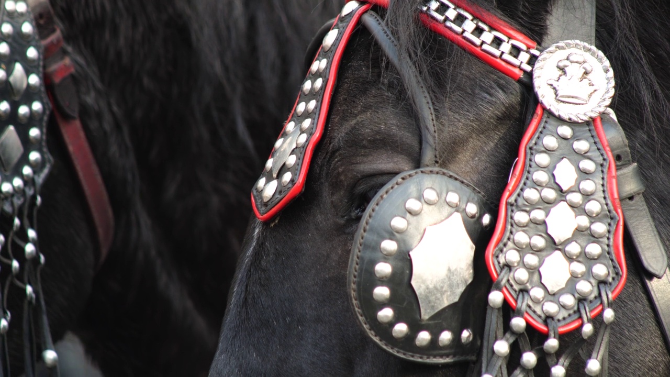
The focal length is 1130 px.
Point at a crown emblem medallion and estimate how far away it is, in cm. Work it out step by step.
Pixel: (573, 80)
Edges: (543, 51), (603, 111)
Apparent span = √((603 - 543)² + (111 - 51)²) = 85 px
Physical span ≈ 5.9 cm
Depth = focal length × physical span / apparent span = 1130 × 5.9 / 85 = 78.4 cm
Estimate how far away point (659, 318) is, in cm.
77.3
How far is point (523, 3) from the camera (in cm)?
82.0
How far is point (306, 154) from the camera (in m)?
0.821
